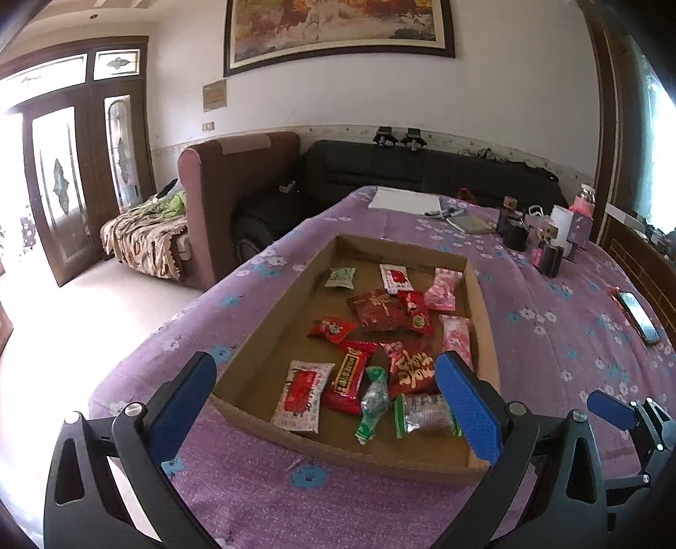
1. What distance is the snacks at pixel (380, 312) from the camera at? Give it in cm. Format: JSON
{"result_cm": 25.9}
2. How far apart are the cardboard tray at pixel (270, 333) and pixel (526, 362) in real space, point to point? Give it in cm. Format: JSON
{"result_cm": 27.9}
